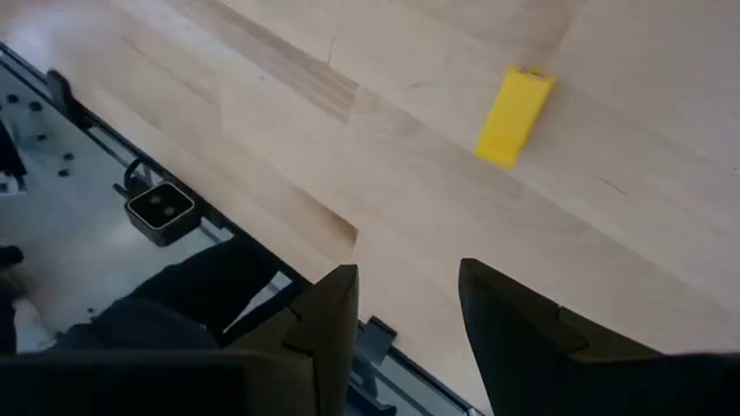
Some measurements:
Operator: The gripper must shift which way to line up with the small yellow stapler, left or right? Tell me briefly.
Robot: Relative to my fingers, the small yellow stapler is on my right.
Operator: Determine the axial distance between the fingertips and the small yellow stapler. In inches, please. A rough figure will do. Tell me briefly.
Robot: The gripper's remaining advance to be level with the small yellow stapler is 2 in.
